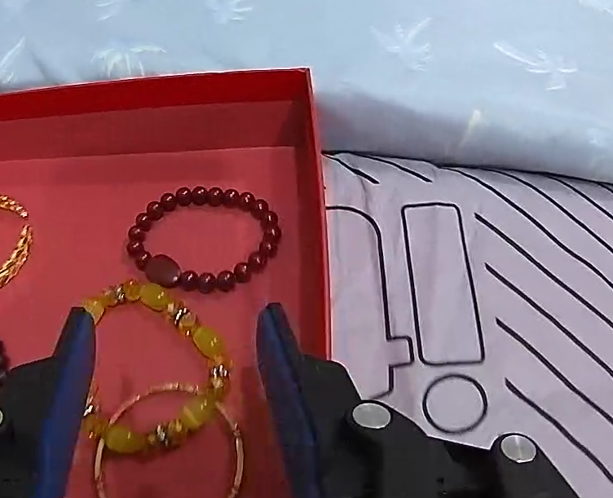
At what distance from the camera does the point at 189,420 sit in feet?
0.56

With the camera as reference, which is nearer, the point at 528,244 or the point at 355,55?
the point at 528,244

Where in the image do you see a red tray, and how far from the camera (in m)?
(90, 105), 0.223 m

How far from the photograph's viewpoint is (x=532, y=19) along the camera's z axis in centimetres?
27.1

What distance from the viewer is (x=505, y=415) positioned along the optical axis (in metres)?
0.18

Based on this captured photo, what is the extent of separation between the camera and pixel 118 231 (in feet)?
0.73

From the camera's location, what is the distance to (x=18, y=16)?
0.895ft

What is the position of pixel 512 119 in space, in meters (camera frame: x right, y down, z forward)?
(0.104, -0.059, 0.228)

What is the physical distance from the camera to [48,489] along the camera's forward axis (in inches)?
2.60

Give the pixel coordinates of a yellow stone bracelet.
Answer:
(202,340)

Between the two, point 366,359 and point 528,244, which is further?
point 528,244

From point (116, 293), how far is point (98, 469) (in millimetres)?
75

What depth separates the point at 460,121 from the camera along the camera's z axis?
0.751 ft

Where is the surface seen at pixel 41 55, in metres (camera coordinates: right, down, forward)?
(-0.148, -0.111, 0.245)

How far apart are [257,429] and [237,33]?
20.2 centimetres

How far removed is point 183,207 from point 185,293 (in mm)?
46

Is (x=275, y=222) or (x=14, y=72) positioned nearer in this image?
(x=275, y=222)

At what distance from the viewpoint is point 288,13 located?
10.55 inches

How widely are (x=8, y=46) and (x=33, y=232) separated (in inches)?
5.17
